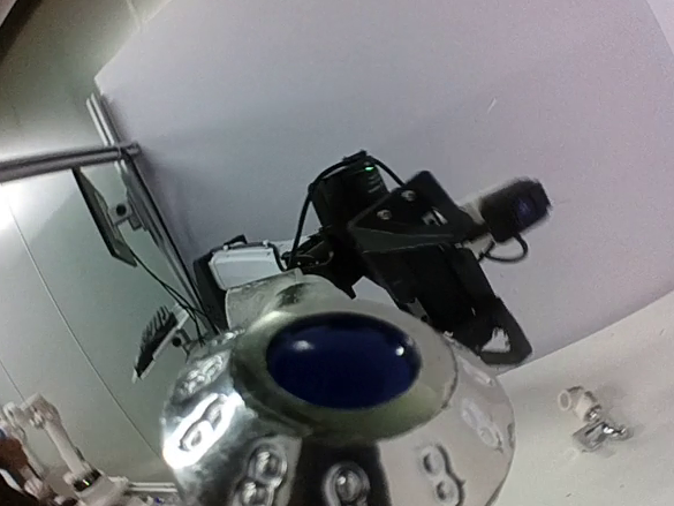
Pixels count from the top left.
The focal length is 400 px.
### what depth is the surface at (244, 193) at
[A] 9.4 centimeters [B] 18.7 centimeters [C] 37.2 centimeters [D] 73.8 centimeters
[D] 73.8 centimeters

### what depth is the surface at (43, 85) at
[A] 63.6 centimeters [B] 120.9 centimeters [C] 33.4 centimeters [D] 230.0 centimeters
[B] 120.9 centimeters

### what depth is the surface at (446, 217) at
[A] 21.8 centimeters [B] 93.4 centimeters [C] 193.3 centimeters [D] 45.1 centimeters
[A] 21.8 centimeters

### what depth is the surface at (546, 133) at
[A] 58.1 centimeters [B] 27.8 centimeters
[A] 58.1 centimeters

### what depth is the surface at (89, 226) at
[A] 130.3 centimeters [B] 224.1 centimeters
[A] 130.3 centimeters

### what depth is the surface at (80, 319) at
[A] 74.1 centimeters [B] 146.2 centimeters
[B] 146.2 centimeters

